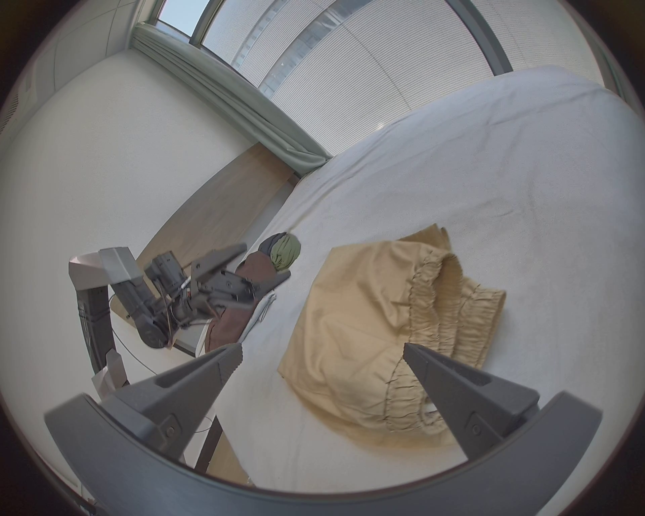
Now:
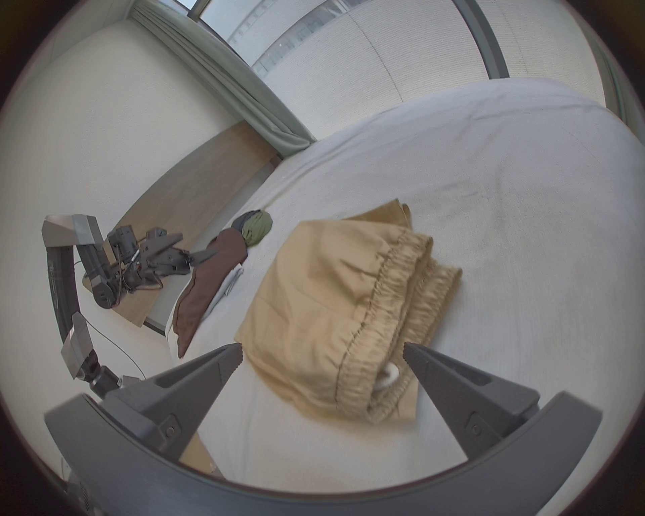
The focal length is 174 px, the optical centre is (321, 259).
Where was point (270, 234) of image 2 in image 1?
[300, 258]
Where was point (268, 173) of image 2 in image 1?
[288, 193]
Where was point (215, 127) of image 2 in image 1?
[231, 151]
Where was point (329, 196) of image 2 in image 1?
[358, 218]
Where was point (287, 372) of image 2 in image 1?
[345, 408]
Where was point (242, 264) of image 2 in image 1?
[274, 290]
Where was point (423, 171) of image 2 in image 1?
[453, 187]
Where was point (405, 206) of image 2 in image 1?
[443, 229]
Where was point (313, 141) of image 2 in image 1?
[329, 157]
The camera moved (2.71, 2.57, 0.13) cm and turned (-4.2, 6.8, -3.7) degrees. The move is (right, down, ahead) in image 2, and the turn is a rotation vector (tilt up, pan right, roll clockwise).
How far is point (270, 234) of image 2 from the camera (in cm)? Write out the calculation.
Same point in image 1: (300, 258)
Lens distortion: small
Corrected for the turn = (300, 258) rotated by (4.2, -6.8, 3.7) degrees = (279, 243)
Shift in x = 279 − 270 = 9 px, too small to triangulate
Estimated depth ≈ 46.7 cm
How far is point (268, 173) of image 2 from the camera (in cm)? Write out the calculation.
Same point in image 1: (288, 193)
Lens distortion: too large to triangulate
Estimated depth ≈ 122.4 cm
